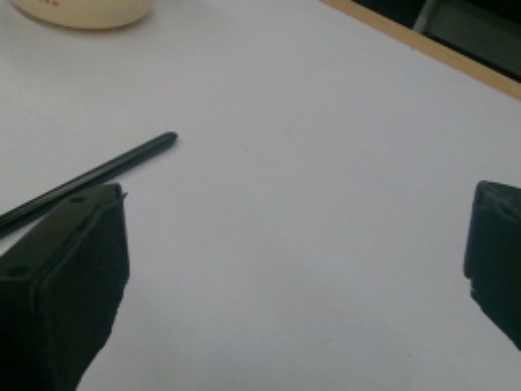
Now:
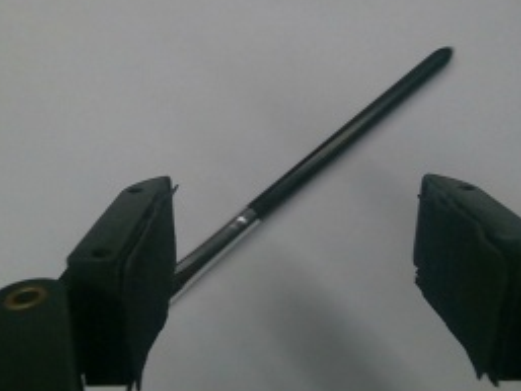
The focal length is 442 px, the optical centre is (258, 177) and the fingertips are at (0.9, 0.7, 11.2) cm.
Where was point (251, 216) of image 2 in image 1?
out of view
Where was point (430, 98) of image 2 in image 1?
[158, 162]
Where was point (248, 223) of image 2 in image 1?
out of view
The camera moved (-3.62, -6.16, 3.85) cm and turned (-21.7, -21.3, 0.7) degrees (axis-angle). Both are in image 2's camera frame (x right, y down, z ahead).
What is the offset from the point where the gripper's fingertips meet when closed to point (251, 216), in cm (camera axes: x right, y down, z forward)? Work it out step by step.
Match in image 1: out of view, so can't triangulate
Depth by eye ≈ 15.7 cm
Right of the camera = (x - centre x) * depth / focal length = (251 - 258) * 15.7 / 442 = -0.2 cm
Down from the camera = (y - centre y) * depth / focal length = (216 - 177) * 15.7 / 442 = 1.4 cm
Offset = (right, down, depth) - fingertips = (-0.2, 1.4, 15.7) - (0.9, 0.7, 11.2) = (-1.1, 0.7, 4.5) cm
Would the fingertips close on that exact spot? no
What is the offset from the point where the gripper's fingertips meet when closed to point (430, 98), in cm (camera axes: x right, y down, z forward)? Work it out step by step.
Match in image 1: (158, 162)
Lens distortion: small
Without the rotation = (158, 162) rotated by (21.7, 21.3, -0.7) degrees = (324, -17)
Parallax in y = -17 - 98 = -115 px
Pixels from centre = -17 - 177 = -194 px
Depth = (focal length * move down - pixels from centre * move ahead) / parallax = (442 * (-6.16) - (-194) * 3.85) / (-115) = (-2722.72 - (-746.9)) / (-115) = -1975.82 / (-115) = 17.2 cm
Right of the camera = (x - centre x) * depth / focal length = (430 - 258) * 17.2 / 442 = 6.7 cm
Down from the camera = (y - centre y) * depth / focal length = (98 - 177) * 17.2 / 442 = -3.1 cm
Offset = (right, down, depth) - fingertips = (6.7, -3.1, 17.2) - (0.9, 0.7, 11.2) = (5.8, -3.8, 6.0) cm
Would the fingertips close on that exact spot? no
